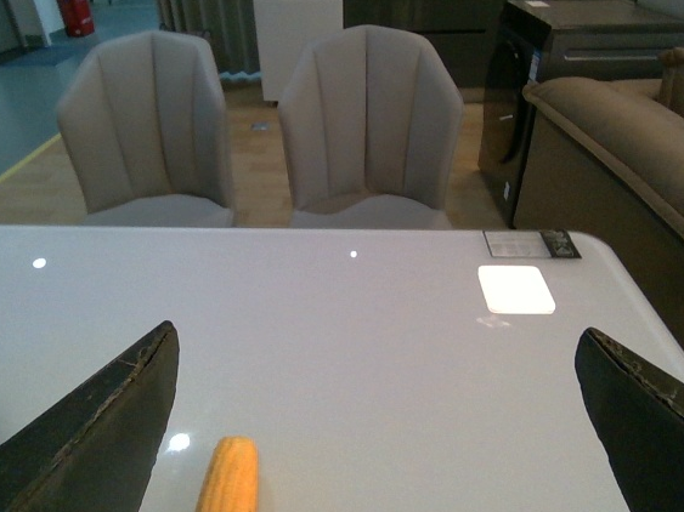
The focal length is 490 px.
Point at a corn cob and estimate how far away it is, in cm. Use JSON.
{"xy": [229, 479], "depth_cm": 37.3}
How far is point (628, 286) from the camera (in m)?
0.671
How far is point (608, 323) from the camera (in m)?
0.612
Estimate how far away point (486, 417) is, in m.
0.492
